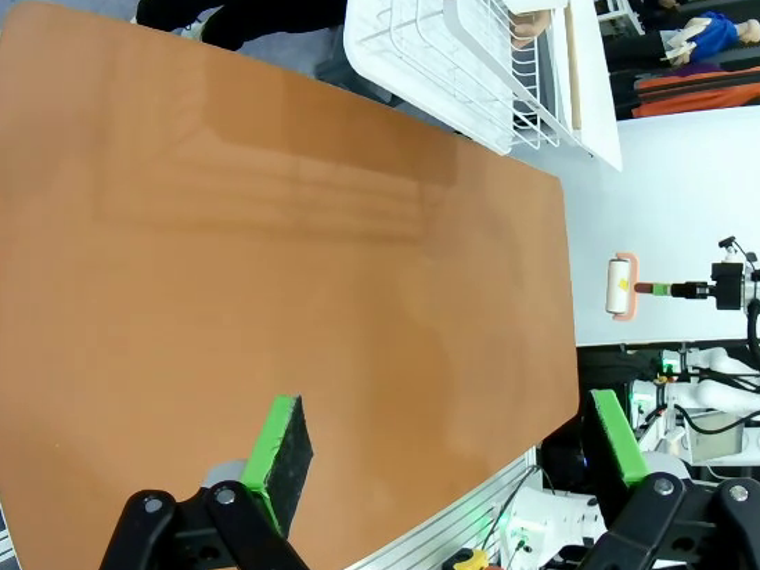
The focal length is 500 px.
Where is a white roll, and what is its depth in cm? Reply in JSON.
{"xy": [620, 269], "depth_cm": 95.6}
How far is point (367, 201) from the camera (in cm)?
63.1
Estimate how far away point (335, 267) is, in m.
0.57
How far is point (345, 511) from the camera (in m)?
0.53
